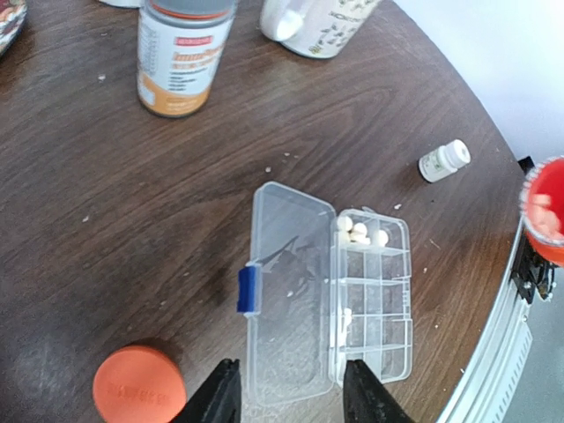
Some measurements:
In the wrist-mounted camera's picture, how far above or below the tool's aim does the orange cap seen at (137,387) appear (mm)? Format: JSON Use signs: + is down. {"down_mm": 45}
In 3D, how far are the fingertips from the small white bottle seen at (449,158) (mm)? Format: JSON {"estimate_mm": 249}
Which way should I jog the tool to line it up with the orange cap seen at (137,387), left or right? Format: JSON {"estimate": "left"}
